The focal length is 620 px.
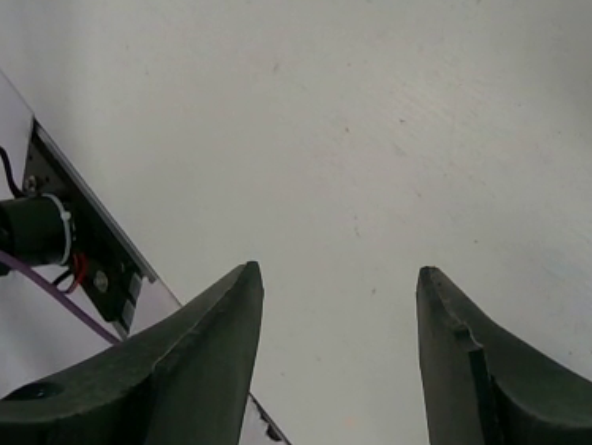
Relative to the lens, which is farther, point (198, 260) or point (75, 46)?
point (75, 46)

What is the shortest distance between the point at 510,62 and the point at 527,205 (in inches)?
2.49

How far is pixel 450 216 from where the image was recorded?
296 millimetres

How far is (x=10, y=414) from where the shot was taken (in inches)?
2.43

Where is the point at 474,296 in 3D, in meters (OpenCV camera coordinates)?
(0.086, 0.036, 0.292)

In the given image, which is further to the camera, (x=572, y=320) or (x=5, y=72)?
(x=5, y=72)

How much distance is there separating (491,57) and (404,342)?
0.152 meters

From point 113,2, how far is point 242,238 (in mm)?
229

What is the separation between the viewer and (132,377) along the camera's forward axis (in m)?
0.083

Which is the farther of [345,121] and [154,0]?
[154,0]

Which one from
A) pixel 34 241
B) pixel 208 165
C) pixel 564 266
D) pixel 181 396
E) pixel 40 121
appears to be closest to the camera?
pixel 181 396

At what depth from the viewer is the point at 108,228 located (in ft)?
1.772

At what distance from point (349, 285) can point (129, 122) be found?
9.84 inches

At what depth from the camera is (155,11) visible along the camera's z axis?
1.500 feet

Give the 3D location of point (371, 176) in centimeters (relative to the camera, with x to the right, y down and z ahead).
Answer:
(4.1, -2.5, 32.9)

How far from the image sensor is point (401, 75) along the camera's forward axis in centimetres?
30.7

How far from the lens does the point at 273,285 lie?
1.310 feet

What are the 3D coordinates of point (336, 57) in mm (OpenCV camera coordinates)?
(22, -90, 337)

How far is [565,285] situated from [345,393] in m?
0.156

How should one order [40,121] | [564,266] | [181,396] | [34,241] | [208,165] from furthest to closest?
[40,121] > [34,241] > [208,165] > [564,266] > [181,396]

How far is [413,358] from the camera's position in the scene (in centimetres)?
32.4

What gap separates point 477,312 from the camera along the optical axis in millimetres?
108

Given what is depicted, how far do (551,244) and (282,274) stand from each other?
179mm
